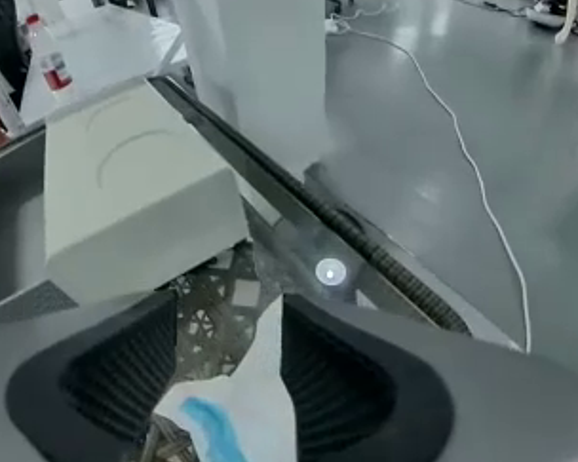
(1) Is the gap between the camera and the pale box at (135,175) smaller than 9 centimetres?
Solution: no
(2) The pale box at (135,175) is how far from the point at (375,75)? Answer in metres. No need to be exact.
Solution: Estimated: 1.29 metres.
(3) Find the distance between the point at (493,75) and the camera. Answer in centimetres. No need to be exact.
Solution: 116 centimetres from the camera.
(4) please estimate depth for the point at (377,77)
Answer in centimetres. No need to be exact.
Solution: The point at (377,77) sits about 116 centimetres away.
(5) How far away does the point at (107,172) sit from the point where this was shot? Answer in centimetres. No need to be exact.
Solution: It's 20 centimetres away.
